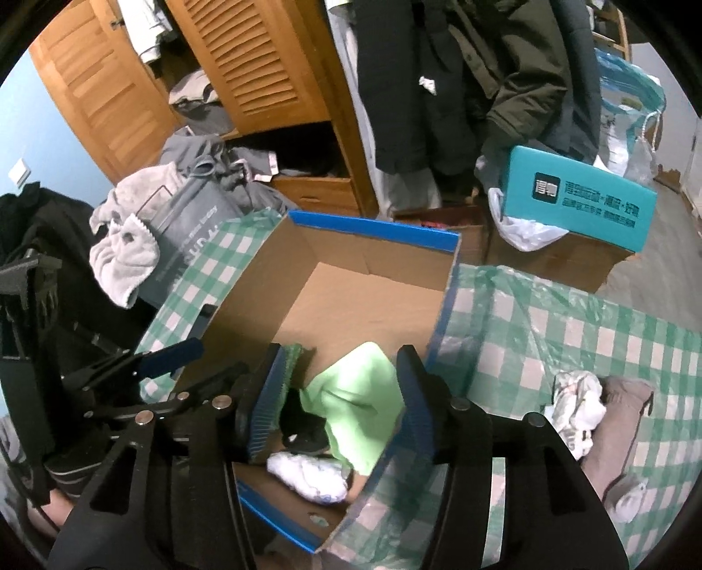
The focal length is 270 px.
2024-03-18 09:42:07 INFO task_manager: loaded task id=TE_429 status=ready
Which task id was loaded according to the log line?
The loaded task id was TE_429.

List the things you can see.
I can see a cardboard box with blue edges, a light-green cloth, a checked table covering, a teal box, hanging clothes, wooden cabinet doors and black gripper fingers.

Between the spot at (x=325, y=470) and the spot at (x=464, y=163), which is nearer the lens?
For the spot at (x=464, y=163) versus the spot at (x=325, y=470), closer to the camera is the spot at (x=325, y=470).

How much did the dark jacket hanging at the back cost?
I can't tell what the jacket cost from a photo.

Depth estimate for the light-green cloth at (x=355, y=399), please.
Measured from the camera, the light-green cloth at (x=355, y=399) is 28.7 centimetres away.

If I drew a straight line from the spot at (x=363, y=372) to the light-green cloth at (x=355, y=399), how long would it be?
The real-world distance between the spot at (x=363, y=372) and the light-green cloth at (x=355, y=399) is approximately 3.5 centimetres.

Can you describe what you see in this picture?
My black gripper is over an open cardboard box with cloth and other items in it, on a green-and-white checked table covering in a cluttered room with wooden cabinets and hanging clothes.

